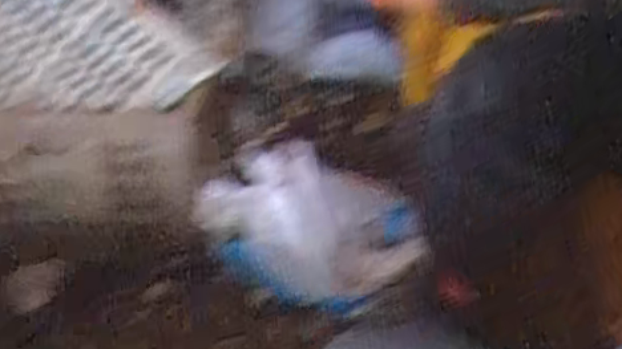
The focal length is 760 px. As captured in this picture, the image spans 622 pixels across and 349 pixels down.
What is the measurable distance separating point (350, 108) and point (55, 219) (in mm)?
411

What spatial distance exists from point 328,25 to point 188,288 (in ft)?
1.460

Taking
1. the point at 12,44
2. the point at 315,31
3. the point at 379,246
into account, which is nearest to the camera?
the point at 12,44

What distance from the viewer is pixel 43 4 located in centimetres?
73.8

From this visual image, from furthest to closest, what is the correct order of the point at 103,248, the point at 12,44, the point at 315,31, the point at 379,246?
the point at 315,31, the point at 103,248, the point at 379,246, the point at 12,44

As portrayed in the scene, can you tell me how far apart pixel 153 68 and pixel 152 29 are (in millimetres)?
60

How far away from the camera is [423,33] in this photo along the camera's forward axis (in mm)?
978

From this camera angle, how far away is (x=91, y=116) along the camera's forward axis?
0.855 m

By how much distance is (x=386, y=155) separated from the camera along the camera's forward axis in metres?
0.926

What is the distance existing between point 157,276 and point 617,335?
58.5 cm

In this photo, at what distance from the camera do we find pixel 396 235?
90.0cm

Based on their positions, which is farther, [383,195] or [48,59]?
[383,195]

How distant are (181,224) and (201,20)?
0.293 metres

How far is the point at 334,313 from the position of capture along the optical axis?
920 mm

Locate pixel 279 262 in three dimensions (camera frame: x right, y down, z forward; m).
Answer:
(-0.040, 0.111, 0.957)

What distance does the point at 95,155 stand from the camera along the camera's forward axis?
907mm

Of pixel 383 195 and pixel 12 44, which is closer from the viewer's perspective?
pixel 12 44

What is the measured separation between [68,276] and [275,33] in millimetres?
439

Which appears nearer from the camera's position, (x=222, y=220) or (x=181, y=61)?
(x=181, y=61)

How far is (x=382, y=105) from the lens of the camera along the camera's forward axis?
102.4 cm

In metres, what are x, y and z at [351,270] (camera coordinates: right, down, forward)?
(0.047, 0.110, 0.873)

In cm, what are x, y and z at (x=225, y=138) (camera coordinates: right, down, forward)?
(-11.5, -4.8, 101.6)

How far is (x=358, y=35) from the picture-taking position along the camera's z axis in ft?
3.555
